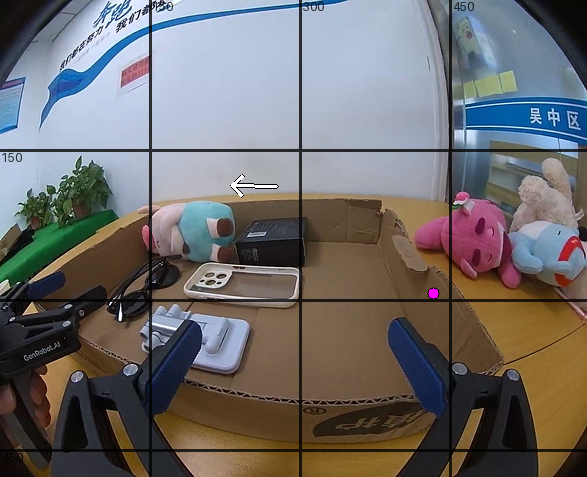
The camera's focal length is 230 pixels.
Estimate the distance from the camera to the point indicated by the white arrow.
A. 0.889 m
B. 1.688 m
A. 0.889 m

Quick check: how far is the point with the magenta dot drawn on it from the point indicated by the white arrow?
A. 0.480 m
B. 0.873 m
B. 0.873 m

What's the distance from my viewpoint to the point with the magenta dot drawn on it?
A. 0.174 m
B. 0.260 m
A. 0.174 m

